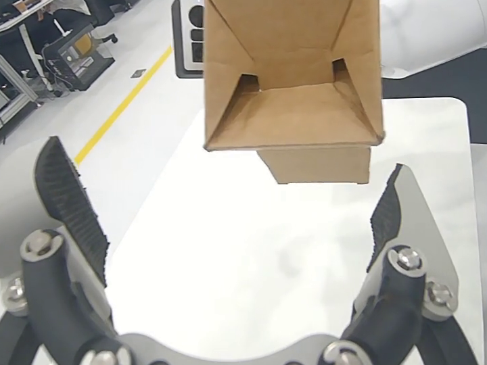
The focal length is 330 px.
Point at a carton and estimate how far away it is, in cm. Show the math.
Pixel: (291, 69)
Endpoints: (203, 69), (379, 65)
Span in pixels = √((379 - 203)² + (69 - 65)²) = 176 px
Actual span ≈ 8.0 cm
Depth = focal length × actual span / span in pixels = 330 × 8.0 / 176 = 15.0 cm
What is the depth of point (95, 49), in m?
3.048
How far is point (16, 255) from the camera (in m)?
0.083
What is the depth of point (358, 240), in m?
0.489
